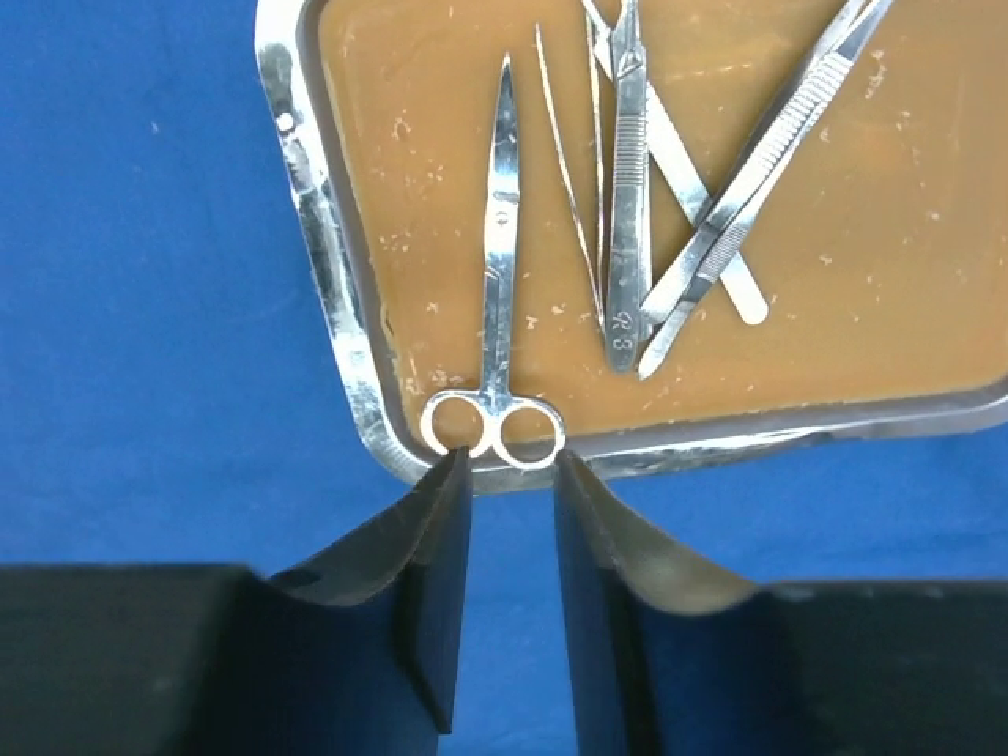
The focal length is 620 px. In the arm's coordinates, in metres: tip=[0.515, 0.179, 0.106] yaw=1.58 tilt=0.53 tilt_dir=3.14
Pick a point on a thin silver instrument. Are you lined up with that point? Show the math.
Thin silver instrument: at (492, 400)
Where the gripper would land: (511, 365)
Offset right in the picture ≈ -0.007 m
Offset up in the picture ≈ -0.014 m
Picture right, in the arm's axes = (cos(yaw), sin(yaw)) = (cos(1.58), sin(1.58)) = (-0.009, 1.000)
Picture up, in the arm's axes = (-sin(yaw), cos(yaw)) = (-1.000, -0.009)
Move = offset right × picture right + offset up × picture up = -0.007 × (-0.009, 1.000) + (-0.014) × (-1.000, -0.009) = (0.014, -0.007) m
Target = tip + move = (0.515, 0.179) + (0.014, -0.007) = (0.529, 0.172) m
Distance to move = √(0.014² + (-0.007)²) = 0.016 m
Lined up (within 0.02 m)? 0.016 < 0.02, so yes
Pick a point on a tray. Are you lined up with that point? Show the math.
Tray: at (667, 448)
Where the gripper would land: (511, 365)
Offset right in the picture ≈ 0.058 m
Offset up in the picture ≈ -0.032 m
Picture right, in the arm's axes = (cos(yaw), sin(yaw)) = (cos(1.58), sin(1.58)) = (-0.009, 1.000)
Picture up, in the arm's axes = (-sin(yaw), cos(yaw)) = (-1.000, -0.009)
Move = offset right × picture right + offset up × picture up = 0.058 × (-0.009, 1.000) + (-0.032) × (-1.000, -0.009) = (0.031, 0.058) m
Target = tip + move = (0.515, 0.179) + (0.031, 0.058) = (0.546, 0.237) m
Distance to move = √(0.031² + 0.058²) = 0.066 m
Lined up (within 0.02 m)? 0.066 ≥ 0.02, so no
